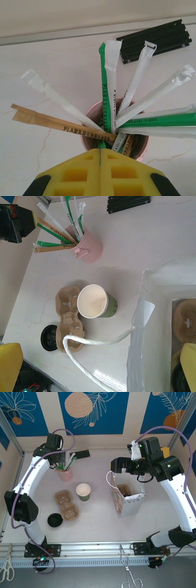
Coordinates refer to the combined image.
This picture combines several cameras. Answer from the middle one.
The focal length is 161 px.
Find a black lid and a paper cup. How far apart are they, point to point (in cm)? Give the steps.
Black lid: at (47, 337), depth ~ 57.9 cm
Paper cup: at (94, 303), depth ~ 48.4 cm
Difference in the image plane ~ 21.6 cm
Depth difference = 57.9 - 48.4 = 9.5 cm
Straight-line distance = sqrt(difference in the image plane**2 + depth difference**2) = sqrt(21.6**2 + 9.5**2) = 23.6 cm
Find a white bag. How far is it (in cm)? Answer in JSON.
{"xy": [161, 290], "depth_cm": 27.4}
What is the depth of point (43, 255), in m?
0.721
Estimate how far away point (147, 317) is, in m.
0.220
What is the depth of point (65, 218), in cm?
70.5
